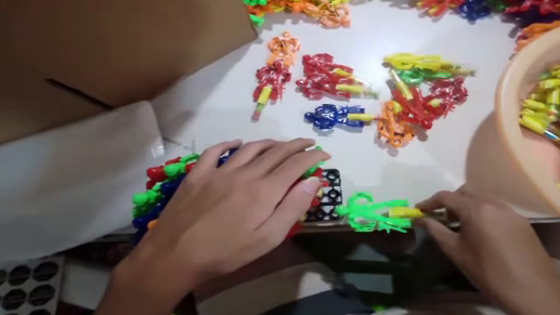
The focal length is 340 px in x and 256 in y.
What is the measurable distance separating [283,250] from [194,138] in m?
0.261

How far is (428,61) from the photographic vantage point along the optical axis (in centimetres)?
43.6

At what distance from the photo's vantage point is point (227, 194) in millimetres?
298

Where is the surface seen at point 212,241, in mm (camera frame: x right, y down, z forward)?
(-47, 77, 288)

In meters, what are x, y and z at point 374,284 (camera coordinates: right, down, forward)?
(0.247, 0.410, 0.971)

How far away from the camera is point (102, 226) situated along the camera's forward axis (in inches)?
18.73

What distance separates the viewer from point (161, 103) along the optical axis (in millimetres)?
520

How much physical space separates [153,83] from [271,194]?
0.313m

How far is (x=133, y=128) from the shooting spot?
48.1 cm

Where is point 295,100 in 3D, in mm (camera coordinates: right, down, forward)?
(22, -108, 477)

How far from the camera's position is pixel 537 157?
0.375m

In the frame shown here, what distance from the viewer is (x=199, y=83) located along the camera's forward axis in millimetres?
513

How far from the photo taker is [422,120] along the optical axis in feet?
1.345

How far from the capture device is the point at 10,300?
66.8 centimetres
